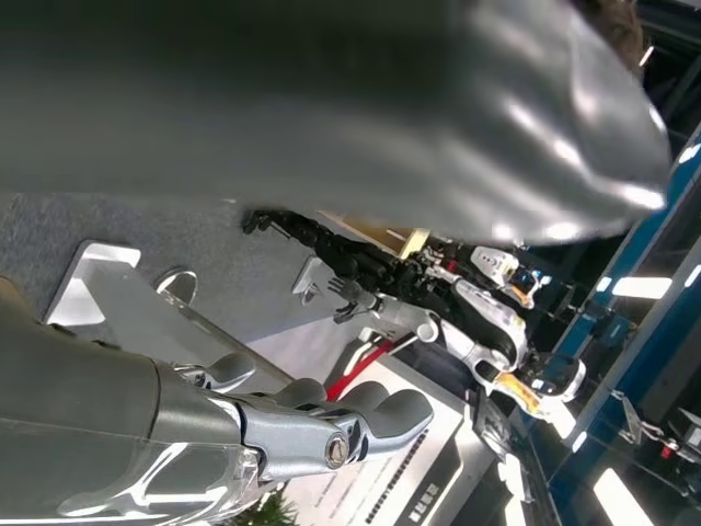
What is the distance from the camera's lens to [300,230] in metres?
2.30

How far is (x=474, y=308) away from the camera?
2.04m

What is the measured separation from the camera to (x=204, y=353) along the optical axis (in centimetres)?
139.6

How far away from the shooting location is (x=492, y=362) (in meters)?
1.85

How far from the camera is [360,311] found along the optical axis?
205.9cm

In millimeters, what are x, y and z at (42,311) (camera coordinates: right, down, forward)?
(-1020, 161, 1462)

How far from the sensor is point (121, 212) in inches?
61.76

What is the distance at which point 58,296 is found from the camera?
4.798 feet

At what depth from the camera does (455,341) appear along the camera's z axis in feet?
6.22

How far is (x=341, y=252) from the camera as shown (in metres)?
2.20

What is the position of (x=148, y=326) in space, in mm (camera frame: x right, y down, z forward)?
(-632, 197, 1418)
